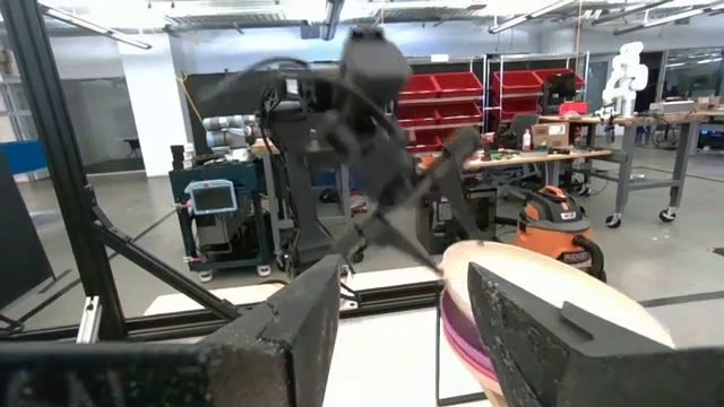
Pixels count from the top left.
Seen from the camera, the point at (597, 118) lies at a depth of 121.3 in.
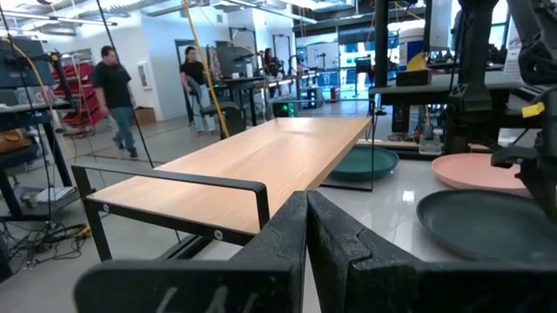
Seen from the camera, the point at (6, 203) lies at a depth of 83.7 in.
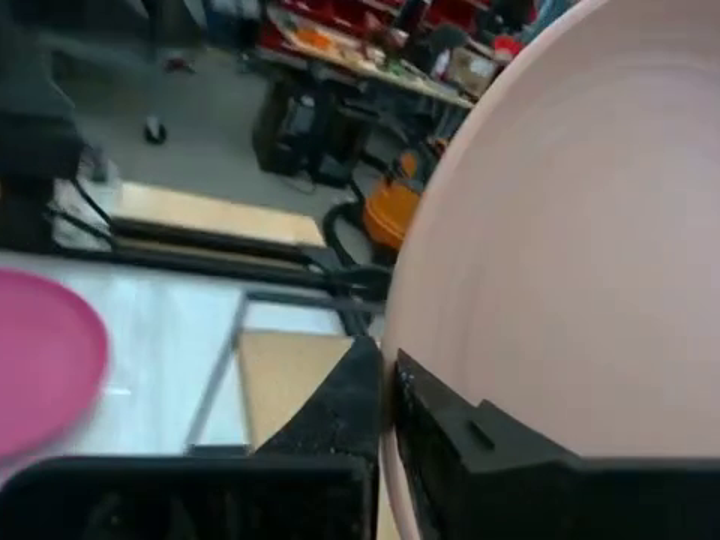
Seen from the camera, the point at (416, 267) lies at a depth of 4.1 in.
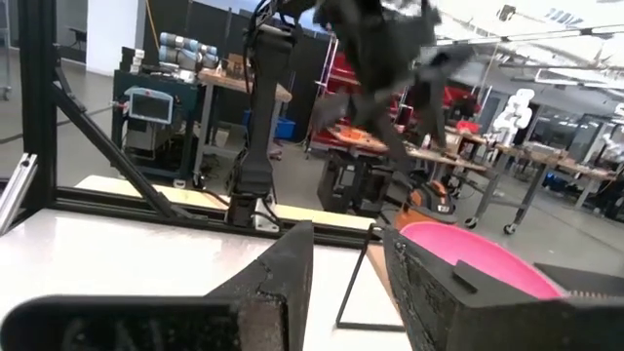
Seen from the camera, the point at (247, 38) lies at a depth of 22.7 in.
